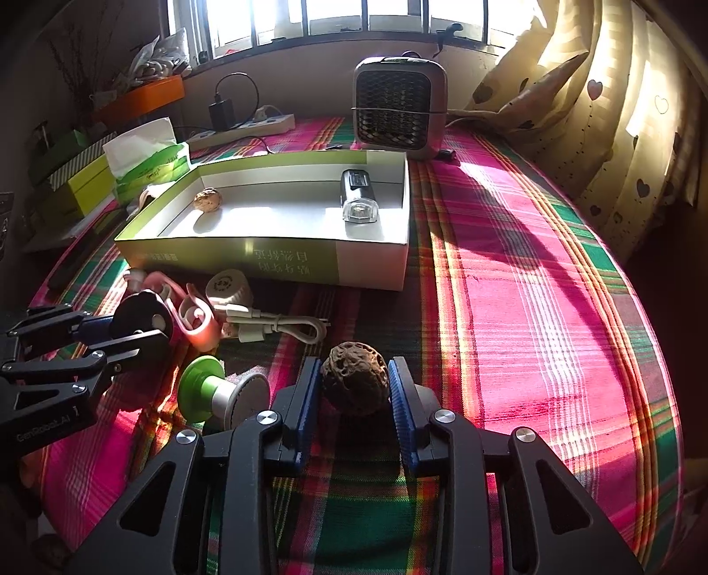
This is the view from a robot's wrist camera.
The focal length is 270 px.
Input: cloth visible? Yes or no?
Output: Yes.
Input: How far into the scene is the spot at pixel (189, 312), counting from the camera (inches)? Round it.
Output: About 6 inches.
